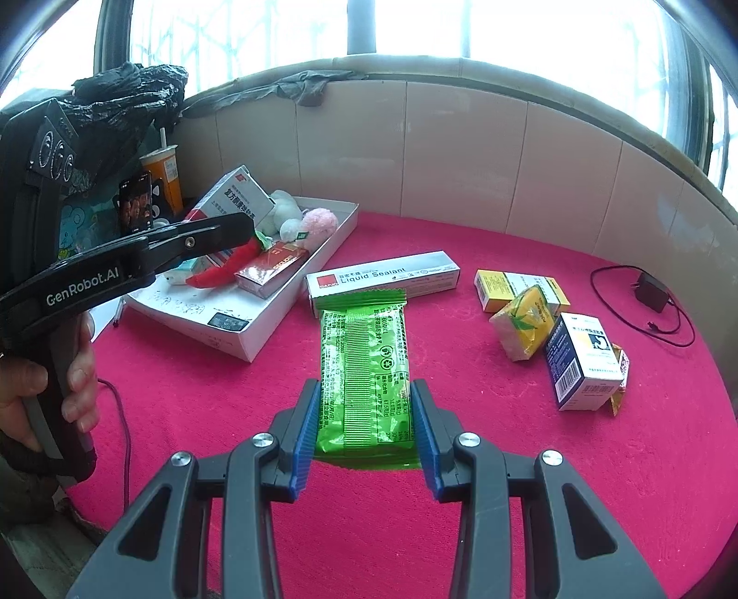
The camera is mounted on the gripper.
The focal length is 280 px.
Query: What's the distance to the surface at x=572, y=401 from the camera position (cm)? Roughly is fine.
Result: 19 cm
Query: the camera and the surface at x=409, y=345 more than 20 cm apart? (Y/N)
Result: Y
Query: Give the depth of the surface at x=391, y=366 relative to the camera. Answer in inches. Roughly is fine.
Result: 5 in
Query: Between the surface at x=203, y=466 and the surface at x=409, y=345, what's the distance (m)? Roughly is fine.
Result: 0.22 m
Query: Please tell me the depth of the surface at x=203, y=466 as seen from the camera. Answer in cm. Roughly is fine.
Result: 7 cm
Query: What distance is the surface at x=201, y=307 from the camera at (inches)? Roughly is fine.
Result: 12 in
